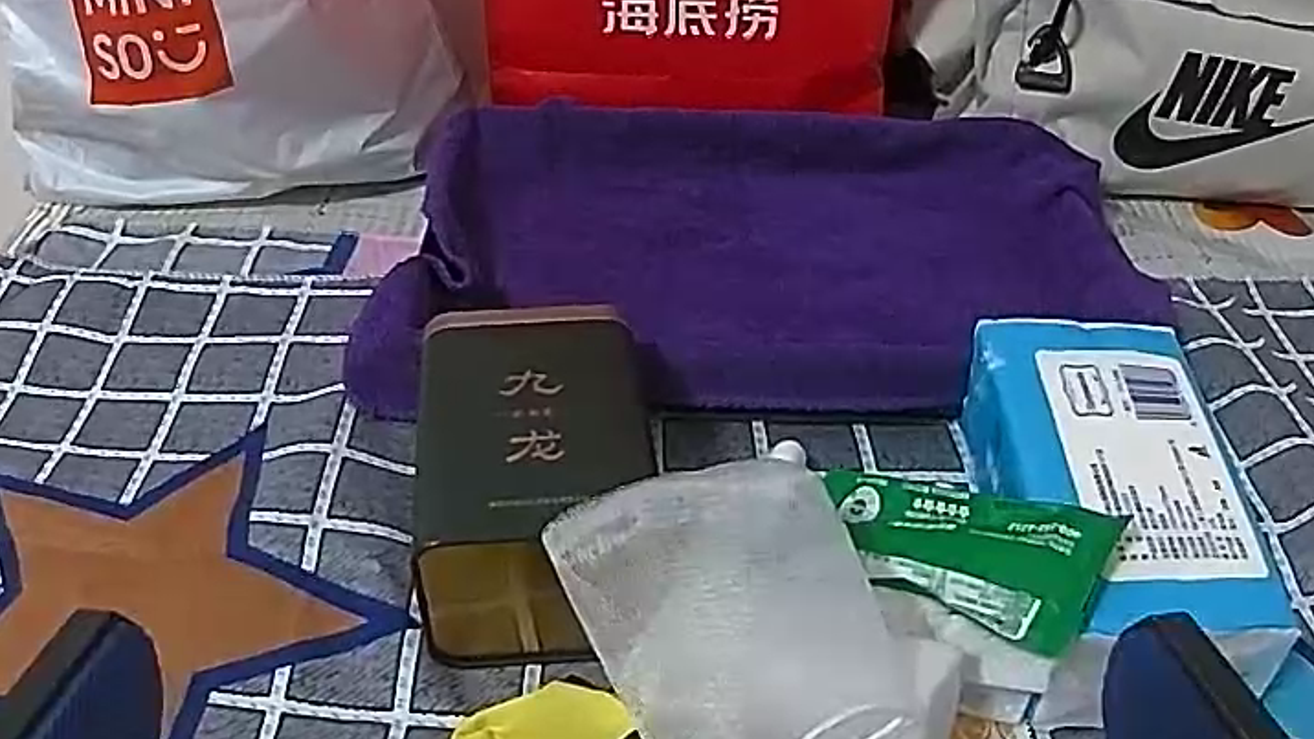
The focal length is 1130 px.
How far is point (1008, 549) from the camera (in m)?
0.34
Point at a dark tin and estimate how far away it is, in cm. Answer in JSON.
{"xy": [527, 477], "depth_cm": 34.9}
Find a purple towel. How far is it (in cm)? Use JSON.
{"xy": [747, 239], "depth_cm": 57.2}
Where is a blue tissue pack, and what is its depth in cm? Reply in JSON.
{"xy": [1124, 468], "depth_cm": 36.1}
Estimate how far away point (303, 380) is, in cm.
47.8
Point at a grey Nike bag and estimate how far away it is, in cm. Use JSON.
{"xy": [1179, 74], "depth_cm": 58.3}
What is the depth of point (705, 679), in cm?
29.0
